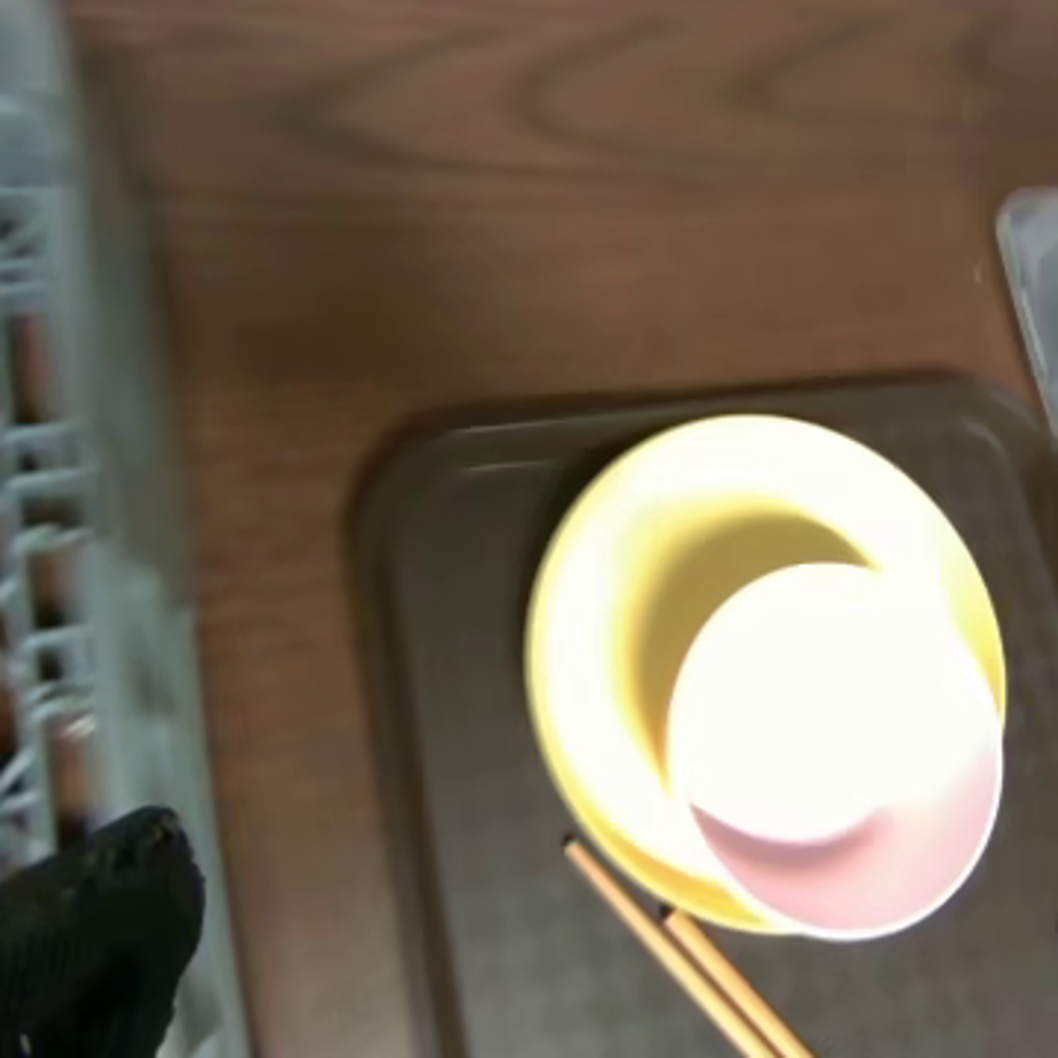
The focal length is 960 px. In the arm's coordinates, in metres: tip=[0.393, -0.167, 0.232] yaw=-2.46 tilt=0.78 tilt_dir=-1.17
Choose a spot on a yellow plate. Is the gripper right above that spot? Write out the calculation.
Yellow plate: at (745, 495)
Going straight down, the gripper lands at: (422, 830)
Error right in the image ≈ 0.112 m
Error up in the image ≈ 0.124 m
Image right, in the arm's axes = (cos(yaw), sin(yaw)) = (cos(-2.46), sin(-2.46)) = (-0.777, -0.630)
Image up, in the arm's axes = (-sin(yaw), cos(yaw)) = (0.630, -0.777)
Move = error right * image right + error up * image up = 0.112 * (-0.777, -0.630) + 0.124 * (0.630, -0.777) = (-0.009, -0.167) m
New position = tip + move = (0.393, -0.167) + (-0.009, -0.167) = (0.384, -0.334) m
Length of the move = sqrt((-0.009)^2 + (-0.167)^2) = 0.167 m
Lined up (within 0.02 m)? 0.167 >= 0.02, so no
